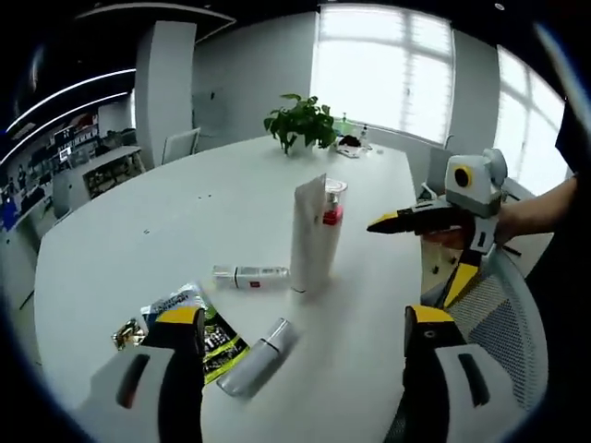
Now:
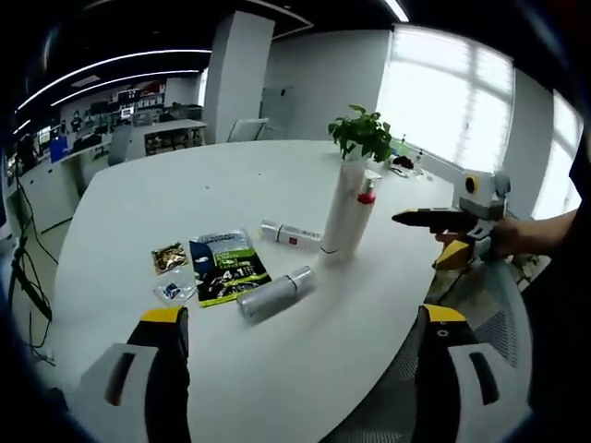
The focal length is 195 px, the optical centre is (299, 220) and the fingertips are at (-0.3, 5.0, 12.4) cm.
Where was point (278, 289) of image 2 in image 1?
[258, 357]
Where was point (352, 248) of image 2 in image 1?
[325, 273]
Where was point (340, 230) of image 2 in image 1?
[309, 264]
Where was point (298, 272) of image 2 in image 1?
[274, 329]
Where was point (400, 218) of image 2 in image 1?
[377, 227]
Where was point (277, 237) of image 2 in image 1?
[235, 284]
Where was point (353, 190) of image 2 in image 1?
[316, 216]
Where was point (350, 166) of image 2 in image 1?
[307, 186]
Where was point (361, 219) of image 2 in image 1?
[330, 242]
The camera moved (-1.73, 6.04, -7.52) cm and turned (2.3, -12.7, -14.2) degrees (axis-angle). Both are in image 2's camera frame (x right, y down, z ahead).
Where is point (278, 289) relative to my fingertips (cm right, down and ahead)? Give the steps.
In image 1: (258, 357)
Lens distortion: too large to triangulate
Estimated depth ~ 25.5 cm
Right of the camera ~ -2.9 cm
Down from the camera ~ 9.4 cm
Offset = (right, down, depth) - fingertips = (-2.9, 9.4, 25.5) - (-0.3, 5.0, 12.4) = (-2.6, 4.4, 13.1) cm
Between the fingers? no
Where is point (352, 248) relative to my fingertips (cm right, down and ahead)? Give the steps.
In image 1: (325, 273)
Lens distortion: small
With the camera's turn undone = (325, 273) rotated by (-2.3, 12.7, 14.2) degrees = (355, 295)
Disparity in y = 295 - 248 = 47 px
Pixels from centre = 295 - 220 = 75 px
Depth = (focal length * move down - pixels from centre * move ahead) / disparity = (195 * 6.04 - 75 * (-7.52)) / 47 = (1177.8 - (-564)) / 47 = 1741.8 / 47 = 37.1 cm
Right of the camera ~ 10.3 cm
Down from the camera ~ 5.5 cm
Offset = (right, down, depth) - fingertips = (10.3, 5.5, 37.1) - (-0.3, 5.0, 12.4) = (10.6, 0.5, 24.7) cm
Between the fingers? no
